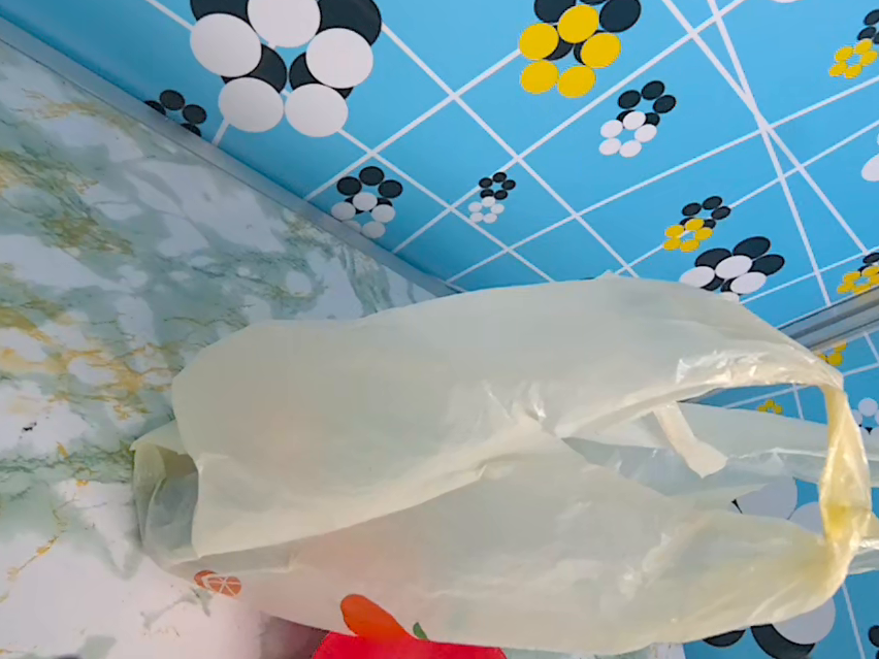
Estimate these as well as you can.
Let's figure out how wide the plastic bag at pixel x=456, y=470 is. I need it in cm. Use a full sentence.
Edge to edge, the plastic bag at pixel x=456, y=470 spans 13.5 centimetres.
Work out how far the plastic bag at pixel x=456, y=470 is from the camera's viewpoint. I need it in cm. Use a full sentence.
The picture puts the plastic bag at pixel x=456, y=470 at a depth of 25.5 centimetres.
